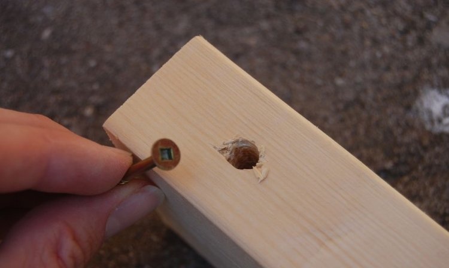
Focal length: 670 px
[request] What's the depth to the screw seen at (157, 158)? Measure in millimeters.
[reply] It's about 188 millimeters away.
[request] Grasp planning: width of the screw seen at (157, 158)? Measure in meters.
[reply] Best guess: 0.007 meters.
